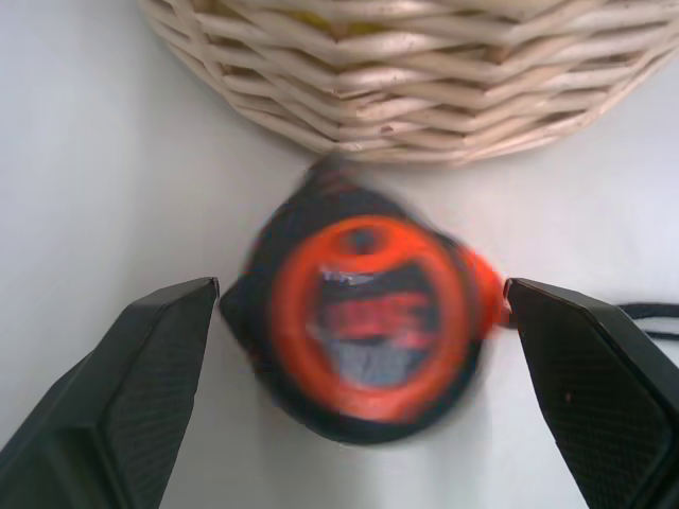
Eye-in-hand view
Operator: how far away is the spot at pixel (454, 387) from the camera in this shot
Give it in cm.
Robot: 8.1 cm
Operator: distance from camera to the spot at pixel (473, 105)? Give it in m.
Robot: 0.092 m
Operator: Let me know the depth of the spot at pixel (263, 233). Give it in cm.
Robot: 9.7 cm
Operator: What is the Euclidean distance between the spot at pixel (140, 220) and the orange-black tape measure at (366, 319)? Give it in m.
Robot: 0.089 m
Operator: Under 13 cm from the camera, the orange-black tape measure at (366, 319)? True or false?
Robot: true
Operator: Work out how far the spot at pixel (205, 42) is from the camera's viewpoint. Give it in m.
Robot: 0.096 m
